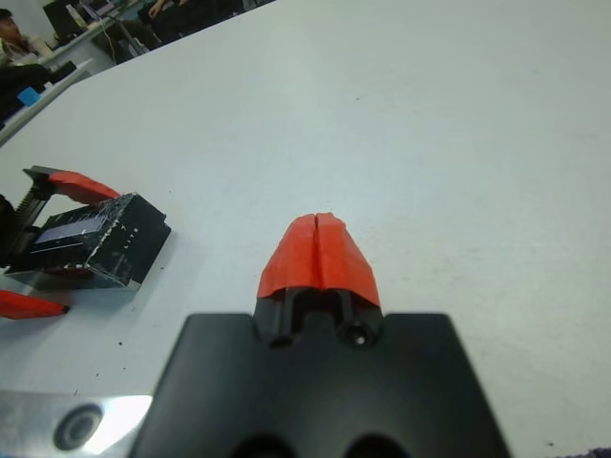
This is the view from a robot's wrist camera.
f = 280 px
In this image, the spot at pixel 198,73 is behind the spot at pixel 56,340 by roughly 244 millimeters.
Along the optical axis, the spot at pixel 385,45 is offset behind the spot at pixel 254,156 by 51 millimeters.
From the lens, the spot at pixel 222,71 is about 393 millimeters away.
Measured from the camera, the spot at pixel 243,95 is 315 millimeters away.
